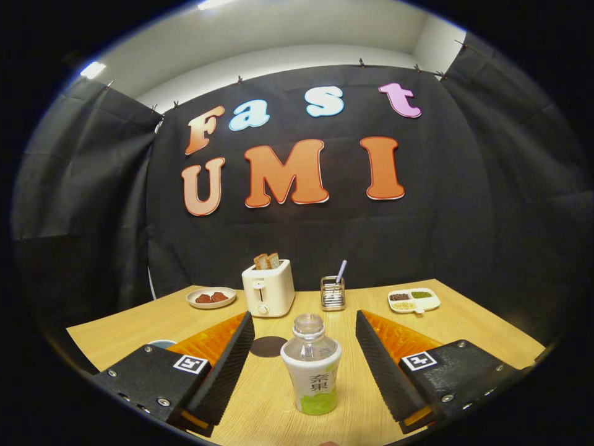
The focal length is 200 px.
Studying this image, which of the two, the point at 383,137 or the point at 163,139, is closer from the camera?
the point at 383,137

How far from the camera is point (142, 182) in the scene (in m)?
0.906

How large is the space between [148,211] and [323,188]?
3.148 feet

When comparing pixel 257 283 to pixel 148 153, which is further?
pixel 148 153

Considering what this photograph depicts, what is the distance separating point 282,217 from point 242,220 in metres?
0.167

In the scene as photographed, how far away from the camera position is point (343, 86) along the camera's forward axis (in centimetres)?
71.5

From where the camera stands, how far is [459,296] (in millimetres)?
420

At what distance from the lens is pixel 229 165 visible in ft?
2.649

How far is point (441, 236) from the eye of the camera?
0.618m

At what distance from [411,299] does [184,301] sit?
725 mm

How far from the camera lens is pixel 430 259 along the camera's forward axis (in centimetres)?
63.1

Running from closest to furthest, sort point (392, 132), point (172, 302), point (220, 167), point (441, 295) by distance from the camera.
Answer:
point (441, 295) < point (172, 302) < point (392, 132) < point (220, 167)

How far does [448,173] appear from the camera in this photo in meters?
0.606

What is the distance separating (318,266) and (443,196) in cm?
56.8

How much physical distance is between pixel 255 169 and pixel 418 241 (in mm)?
694

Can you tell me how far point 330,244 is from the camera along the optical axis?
701mm

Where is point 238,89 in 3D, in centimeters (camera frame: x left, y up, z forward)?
(33.4, 85.9, 86.2)

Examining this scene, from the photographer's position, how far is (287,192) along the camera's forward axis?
730mm

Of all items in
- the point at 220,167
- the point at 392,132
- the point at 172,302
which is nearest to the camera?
the point at 172,302

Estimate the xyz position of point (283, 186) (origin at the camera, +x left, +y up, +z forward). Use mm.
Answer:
(52, 153, 735)

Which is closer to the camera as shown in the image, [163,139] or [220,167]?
[220,167]

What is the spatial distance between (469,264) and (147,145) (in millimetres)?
1844

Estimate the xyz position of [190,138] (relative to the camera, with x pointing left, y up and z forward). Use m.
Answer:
(0.575, 0.528, 0.899)
